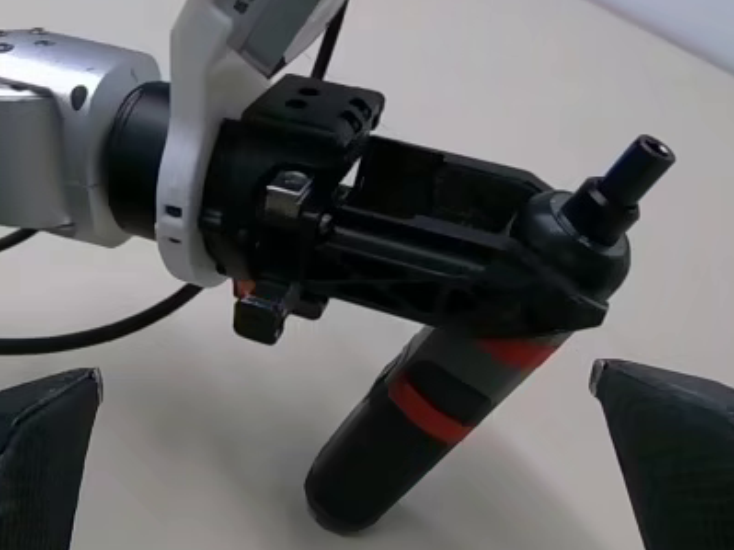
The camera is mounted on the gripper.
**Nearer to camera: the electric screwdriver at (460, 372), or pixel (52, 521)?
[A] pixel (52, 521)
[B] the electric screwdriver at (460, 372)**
[A] pixel (52, 521)

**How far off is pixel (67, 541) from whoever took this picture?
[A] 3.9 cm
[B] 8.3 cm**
[B] 8.3 cm

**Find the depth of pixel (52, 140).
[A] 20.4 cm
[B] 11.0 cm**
[A] 20.4 cm

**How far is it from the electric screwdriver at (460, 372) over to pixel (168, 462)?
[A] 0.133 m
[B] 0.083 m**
[A] 0.133 m

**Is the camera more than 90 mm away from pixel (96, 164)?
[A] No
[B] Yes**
[B] Yes

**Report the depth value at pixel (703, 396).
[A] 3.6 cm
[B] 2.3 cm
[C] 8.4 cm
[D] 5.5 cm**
[C] 8.4 cm

